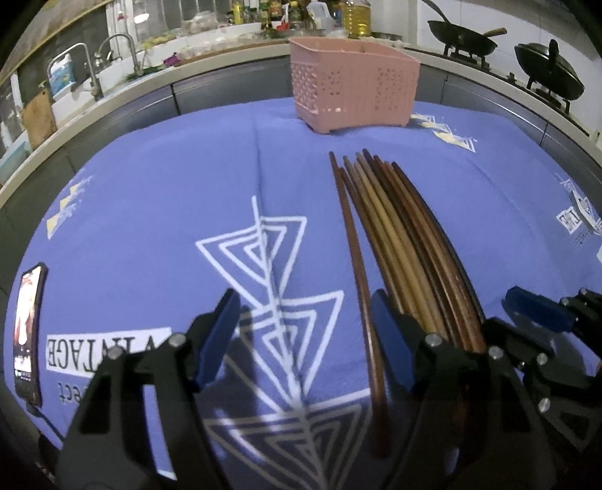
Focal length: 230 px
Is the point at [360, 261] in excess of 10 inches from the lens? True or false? False
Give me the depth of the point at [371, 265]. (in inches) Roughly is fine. 6 inches
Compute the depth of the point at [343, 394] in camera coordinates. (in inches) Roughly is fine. 4 inches
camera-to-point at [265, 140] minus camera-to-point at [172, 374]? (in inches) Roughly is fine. 8 inches
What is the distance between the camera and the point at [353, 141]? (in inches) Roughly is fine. 10 inches
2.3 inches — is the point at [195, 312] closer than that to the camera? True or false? False
